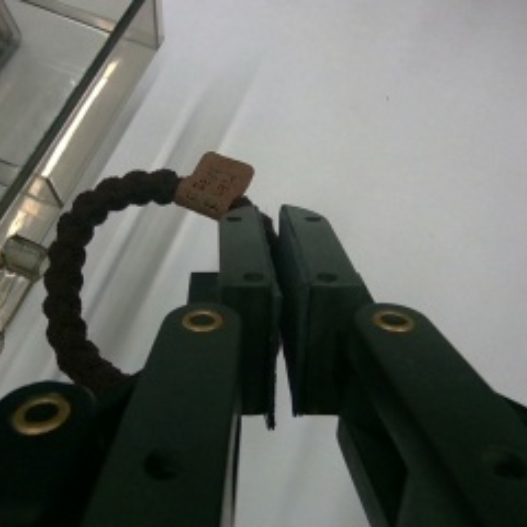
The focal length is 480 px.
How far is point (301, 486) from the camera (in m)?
0.14
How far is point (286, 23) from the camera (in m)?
0.22
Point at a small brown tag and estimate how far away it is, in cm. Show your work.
Pixel: (216, 183)
Endpoints: (200, 212), (227, 159)
Size in the image = √((227 − 200)² + (212 − 159)²) = 59 px
Actual size ≈ 1.4 cm
Distance = focal length × actual size / size in the image = 480 × 1.4 / 59 = 11.4 cm
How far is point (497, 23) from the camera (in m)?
0.22
